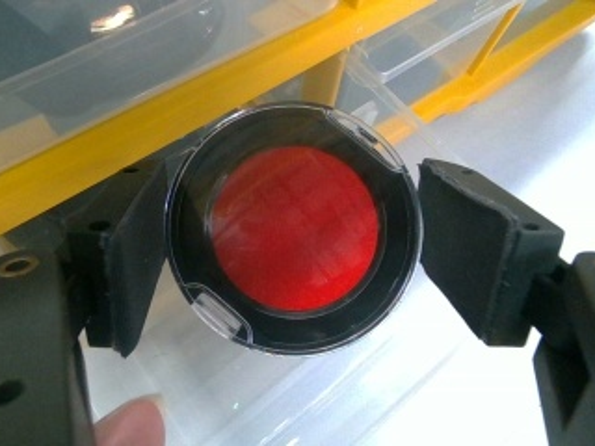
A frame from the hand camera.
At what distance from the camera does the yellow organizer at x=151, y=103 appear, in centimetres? 10.5 centimetres.
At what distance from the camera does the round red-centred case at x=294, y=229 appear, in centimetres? 8.9 centimetres.
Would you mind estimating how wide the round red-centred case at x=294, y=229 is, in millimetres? 56 millimetres.
